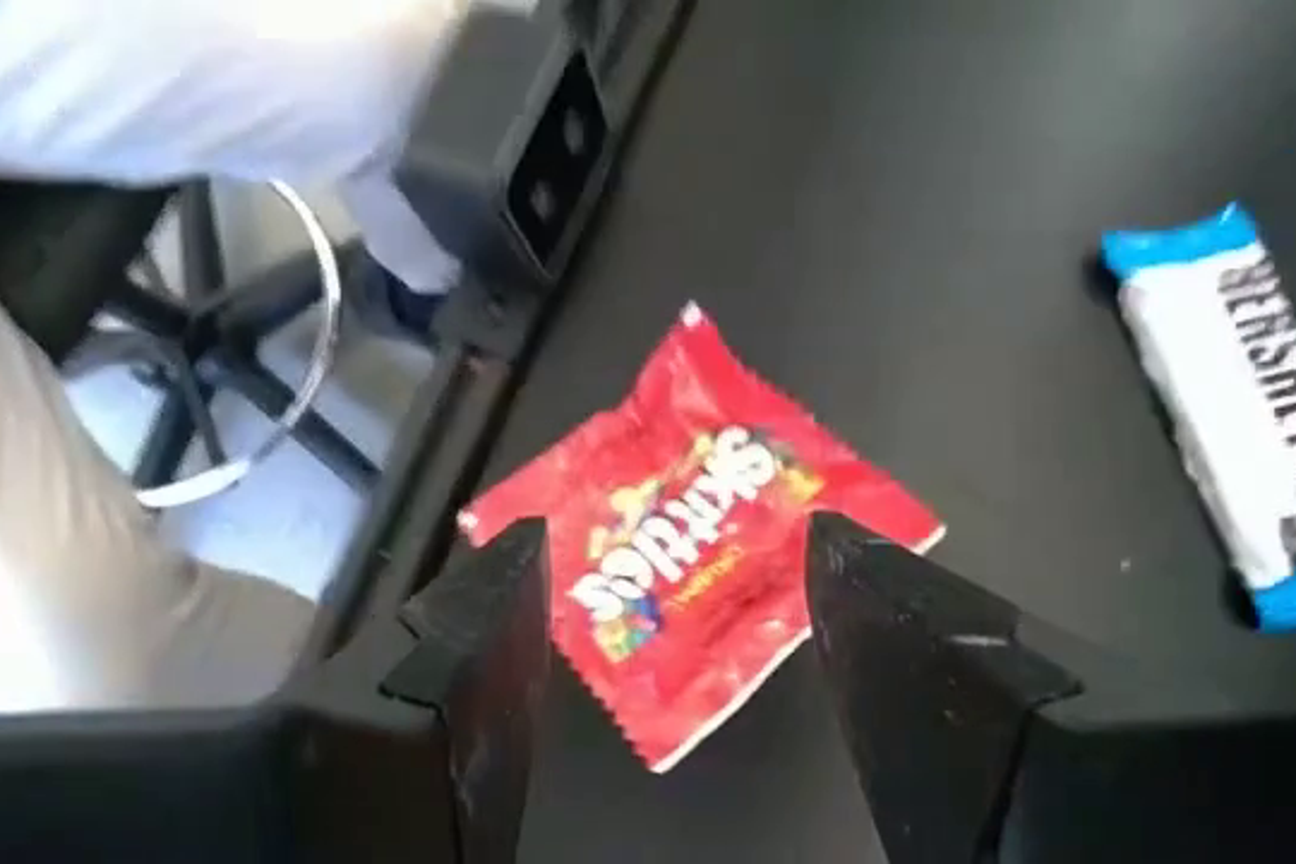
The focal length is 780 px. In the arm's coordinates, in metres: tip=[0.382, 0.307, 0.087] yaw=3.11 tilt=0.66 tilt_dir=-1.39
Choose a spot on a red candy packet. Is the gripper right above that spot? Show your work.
Red candy packet: pixel (704, 541)
Spot straight below the gripper: (696, 597)
Gap right in the image ~ 0.003 m
Gap up in the image ~ 0.012 m
Image right, in the arm's axes = (cos(yaw), sin(yaw)) = (cos(3.11), sin(3.11)) = (-1.000, 0.032)
Image up, in the arm's axes = (-sin(yaw), cos(yaw)) = (-0.032, -1.000)
Move = gap right * image right + gap up * image up = 0.003 * (-1.000, 0.032) + 0.012 * (-0.032, -1.000) = (-0.003, -0.012) m
New position = tip + move = (0.382, 0.307) + (-0.003, -0.012) = (0.379, 0.295) m
Distance to move = sqrt((-0.003)**2 + (-0.012)**2) = 0.012 m
Lined up (within 0.02 m)? 0.012 < 0.02, so yes
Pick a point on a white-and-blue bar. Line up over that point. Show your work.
White-and-blue bar: pixel (1256, 416)
Spot straight below the gripper: (696, 597)
Gap right in the image ~ 0.125 m
Gap up in the image ~ 0.039 m
Image right, in the arm's axes = (cos(yaw), sin(yaw)) = (cos(3.11), sin(3.11)) = (-1.000, 0.032)
Image up, in the arm's axes = (-sin(yaw), cos(yaw)) = (-0.032, -1.000)
Move = gap right * image right + gap up * image up = 0.125 * (-1.000, 0.032) + 0.039 * (-0.032, -1.000) = (-0.126, -0.035) m
New position = tip + move = (0.382, 0.307) + (-0.126, -0.035) = (0.256, 0.272) m
Distance to move = sqrt((-0.126)**2 + (-0.035)**2) = 0.131 m
Lined up to begin with (within 0.02 m)? 0.131 >= 0.02, so no
